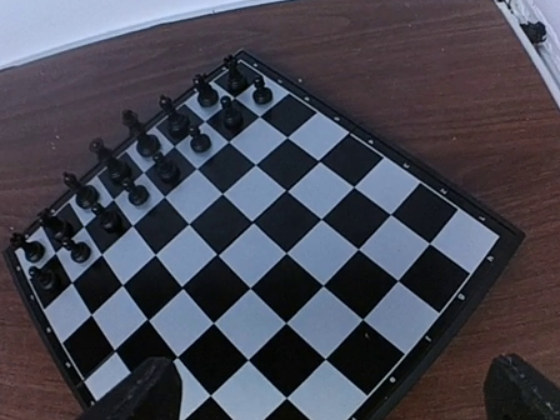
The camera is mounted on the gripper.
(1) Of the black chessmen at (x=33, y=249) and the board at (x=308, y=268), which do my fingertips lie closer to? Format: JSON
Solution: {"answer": "board"}
